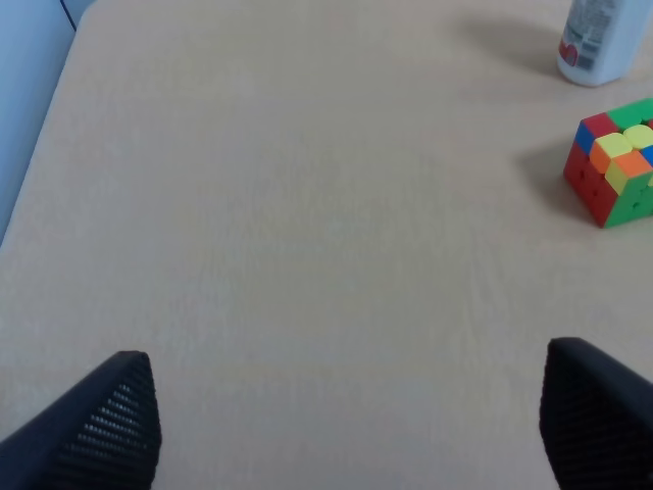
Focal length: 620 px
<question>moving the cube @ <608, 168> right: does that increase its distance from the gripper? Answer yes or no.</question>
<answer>Yes.</answer>
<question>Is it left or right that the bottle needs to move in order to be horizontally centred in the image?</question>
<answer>Left.</answer>
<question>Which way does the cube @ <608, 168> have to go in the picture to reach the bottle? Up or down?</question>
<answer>Up.</answer>
